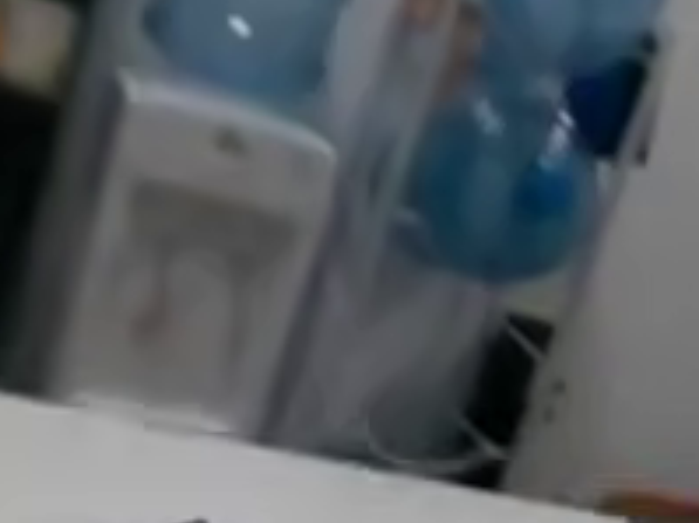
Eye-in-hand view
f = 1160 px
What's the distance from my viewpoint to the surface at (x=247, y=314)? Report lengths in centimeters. 160.2 centimeters.
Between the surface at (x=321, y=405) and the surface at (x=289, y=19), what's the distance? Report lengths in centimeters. 72.8 centimeters.
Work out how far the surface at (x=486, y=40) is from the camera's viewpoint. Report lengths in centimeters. 166.6 centimeters.
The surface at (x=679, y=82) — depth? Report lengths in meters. 2.075 meters.
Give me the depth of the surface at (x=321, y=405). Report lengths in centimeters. 201.7 centimeters.
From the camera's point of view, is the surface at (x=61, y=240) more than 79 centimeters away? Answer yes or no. Yes.
